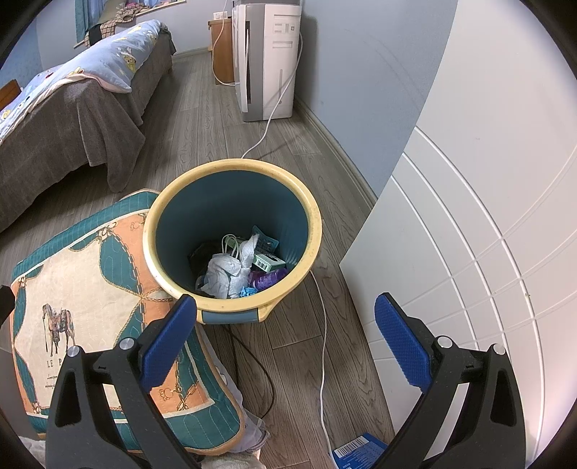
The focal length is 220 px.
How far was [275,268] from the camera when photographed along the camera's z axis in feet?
1.455

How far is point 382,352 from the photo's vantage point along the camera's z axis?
0.387m

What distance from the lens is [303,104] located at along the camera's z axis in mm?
887

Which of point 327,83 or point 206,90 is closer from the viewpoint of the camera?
point 327,83

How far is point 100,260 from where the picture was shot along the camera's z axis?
0.900 feet

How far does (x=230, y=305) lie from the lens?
233mm

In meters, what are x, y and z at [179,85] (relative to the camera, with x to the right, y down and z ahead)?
(-0.807, -1.141, 1.252)

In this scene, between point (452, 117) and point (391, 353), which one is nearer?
point (452, 117)

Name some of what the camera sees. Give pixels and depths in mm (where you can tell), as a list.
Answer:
- blue barcoded packet (356, 450)
- yellow-rimmed blue trash bin (309, 216): 316 mm
- purple wrapper (268, 277): 424 mm
- white panelled door (468, 252): 179 mm
- cushion (83, 288)

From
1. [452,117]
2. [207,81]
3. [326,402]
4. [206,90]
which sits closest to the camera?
[452,117]

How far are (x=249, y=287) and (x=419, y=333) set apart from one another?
0.383 meters

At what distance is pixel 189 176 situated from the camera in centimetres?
33.6

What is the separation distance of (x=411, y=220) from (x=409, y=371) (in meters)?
0.250

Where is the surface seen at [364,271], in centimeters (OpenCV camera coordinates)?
(15.9, 7.1, 42.5)

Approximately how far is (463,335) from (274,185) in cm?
36.3

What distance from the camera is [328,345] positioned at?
1.485 ft

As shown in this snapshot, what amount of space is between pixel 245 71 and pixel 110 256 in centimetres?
81.9

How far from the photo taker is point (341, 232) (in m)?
0.617
